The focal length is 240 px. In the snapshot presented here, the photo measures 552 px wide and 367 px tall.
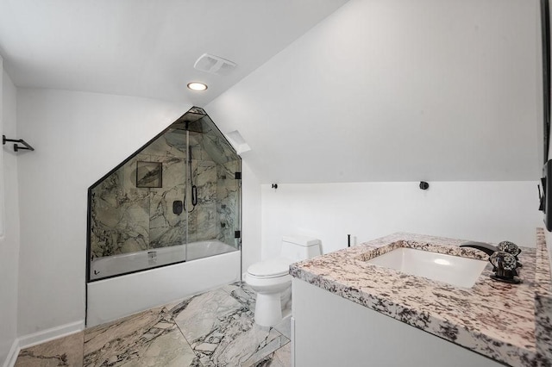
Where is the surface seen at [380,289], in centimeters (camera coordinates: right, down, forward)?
(33, 34, 76)

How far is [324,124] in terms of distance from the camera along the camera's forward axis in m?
1.90

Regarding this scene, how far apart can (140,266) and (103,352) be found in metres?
0.84

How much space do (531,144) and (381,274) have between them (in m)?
1.14

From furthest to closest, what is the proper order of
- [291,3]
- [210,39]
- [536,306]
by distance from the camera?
[210,39], [291,3], [536,306]

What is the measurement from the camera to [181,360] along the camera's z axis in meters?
1.72

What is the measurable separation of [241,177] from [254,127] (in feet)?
2.94

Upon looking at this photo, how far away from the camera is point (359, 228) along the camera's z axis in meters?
2.23

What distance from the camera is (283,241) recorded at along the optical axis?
2717mm

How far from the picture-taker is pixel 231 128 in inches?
109

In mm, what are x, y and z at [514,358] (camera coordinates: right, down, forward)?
(464, 341, 467)

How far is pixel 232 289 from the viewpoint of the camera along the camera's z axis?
286 cm

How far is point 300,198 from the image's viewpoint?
9.25ft

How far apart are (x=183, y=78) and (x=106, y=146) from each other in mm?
1032

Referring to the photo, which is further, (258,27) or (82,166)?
(82,166)

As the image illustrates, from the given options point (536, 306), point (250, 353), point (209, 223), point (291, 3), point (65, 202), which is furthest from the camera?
point (209, 223)

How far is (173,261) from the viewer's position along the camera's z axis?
2705mm

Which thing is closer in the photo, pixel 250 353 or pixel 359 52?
pixel 359 52

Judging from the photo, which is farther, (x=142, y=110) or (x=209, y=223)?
(x=209, y=223)

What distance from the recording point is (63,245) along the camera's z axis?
2.09 m

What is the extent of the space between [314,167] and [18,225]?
8.28 feet

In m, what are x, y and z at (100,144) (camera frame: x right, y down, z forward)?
(-1.65, -0.37, 2.26)

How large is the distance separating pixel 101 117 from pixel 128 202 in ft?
3.42
